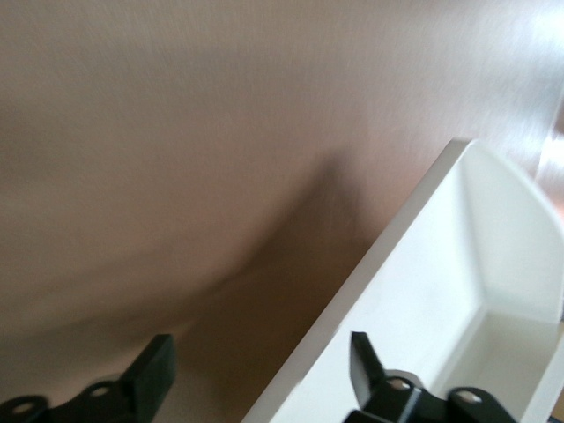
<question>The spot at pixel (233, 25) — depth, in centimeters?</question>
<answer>16.4 cm</answer>
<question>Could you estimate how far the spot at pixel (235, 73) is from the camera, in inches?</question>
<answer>6.8 in</answer>
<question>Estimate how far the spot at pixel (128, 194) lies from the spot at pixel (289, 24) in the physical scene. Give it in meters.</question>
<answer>0.122 m</answer>
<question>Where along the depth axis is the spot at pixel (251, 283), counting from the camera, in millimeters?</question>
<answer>227 mm</answer>
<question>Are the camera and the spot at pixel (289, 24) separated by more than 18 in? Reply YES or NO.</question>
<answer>NO</answer>
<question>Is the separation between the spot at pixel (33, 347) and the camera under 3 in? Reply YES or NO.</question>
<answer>NO</answer>
